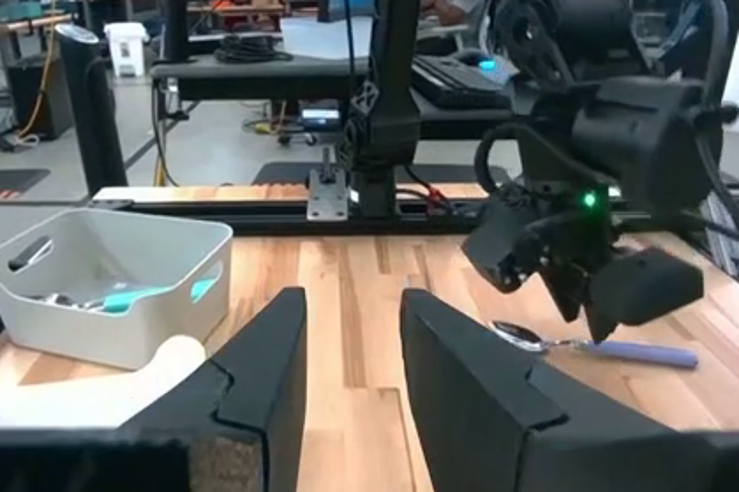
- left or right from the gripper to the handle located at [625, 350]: right
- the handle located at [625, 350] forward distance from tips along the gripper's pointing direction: 301 millimeters
